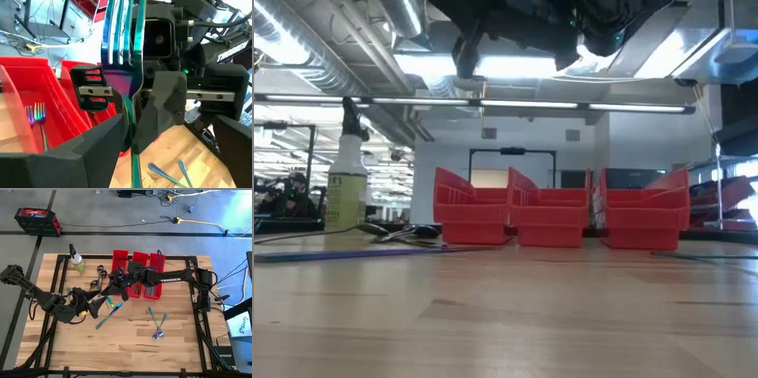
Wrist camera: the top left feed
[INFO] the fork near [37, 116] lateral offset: Left 291 mm.
